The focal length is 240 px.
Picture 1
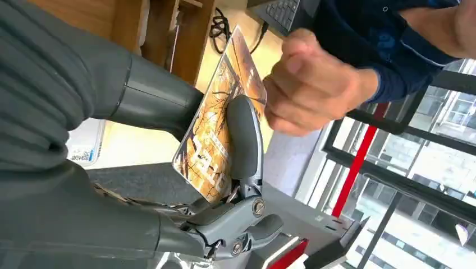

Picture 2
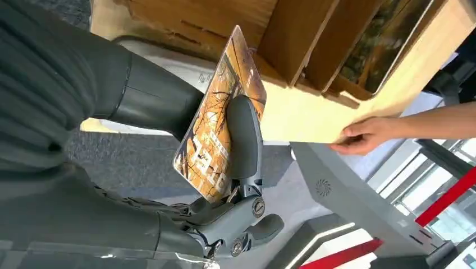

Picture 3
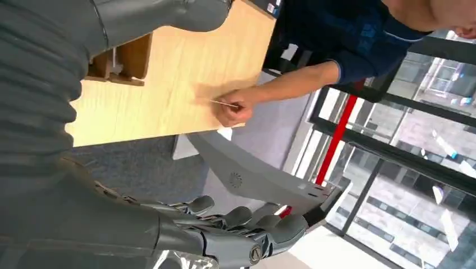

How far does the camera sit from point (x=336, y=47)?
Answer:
The z-distance from the camera to point (x=336, y=47) is 2.6 ft.
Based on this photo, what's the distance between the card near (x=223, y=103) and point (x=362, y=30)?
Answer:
A string stretched from the card near (x=223, y=103) to point (x=362, y=30) would measure 1.5 ft.
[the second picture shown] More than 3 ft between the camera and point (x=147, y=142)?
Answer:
Yes
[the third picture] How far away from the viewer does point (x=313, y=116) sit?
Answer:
The depth of point (x=313, y=116) is 11.2 ft.
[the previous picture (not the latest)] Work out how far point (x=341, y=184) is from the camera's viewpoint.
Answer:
Point (x=341, y=184) has a depth from the camera of 3.9 ft.
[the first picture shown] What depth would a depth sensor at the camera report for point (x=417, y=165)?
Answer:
Point (x=417, y=165) sits 10.8 ft from the camera.
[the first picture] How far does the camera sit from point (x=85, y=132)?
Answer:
The z-distance from the camera to point (x=85, y=132) is 1.0 ft.
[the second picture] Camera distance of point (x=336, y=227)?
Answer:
In camera coordinates, point (x=336, y=227) has a depth of 10.4 ft.
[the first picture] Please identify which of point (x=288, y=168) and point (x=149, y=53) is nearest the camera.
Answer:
Between point (x=288, y=168) and point (x=149, y=53), the one more in the foreground is point (x=149, y=53).
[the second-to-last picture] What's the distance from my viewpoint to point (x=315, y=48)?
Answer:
Point (x=315, y=48) has a depth from the camera of 0.6 ft.
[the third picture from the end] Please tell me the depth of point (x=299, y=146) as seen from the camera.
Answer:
In camera coordinates, point (x=299, y=146) has a depth of 9.7 ft.
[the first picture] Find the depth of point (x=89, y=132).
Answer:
Measured from the camera, point (x=89, y=132) is 1.0 ft away.
